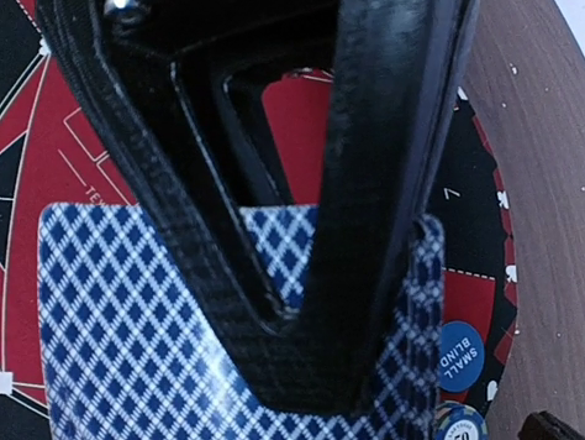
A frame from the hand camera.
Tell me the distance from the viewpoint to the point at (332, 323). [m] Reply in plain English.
From the viewpoint of this photo, the point at (332, 323) is 0.060 m away.
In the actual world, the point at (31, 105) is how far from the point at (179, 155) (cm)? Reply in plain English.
The estimated distance from the point at (179, 155) to the point at (31, 105) is 22.1 cm.
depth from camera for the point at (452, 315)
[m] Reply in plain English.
The distance between the lens and the point at (452, 315) is 0.263 m.
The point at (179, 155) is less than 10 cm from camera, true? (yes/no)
Yes
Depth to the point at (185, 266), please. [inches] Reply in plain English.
The depth of the point at (185, 266) is 2.6 in.
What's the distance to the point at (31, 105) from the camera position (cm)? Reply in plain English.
Seen from the camera, the point at (31, 105) lies at a depth of 21.9 cm.
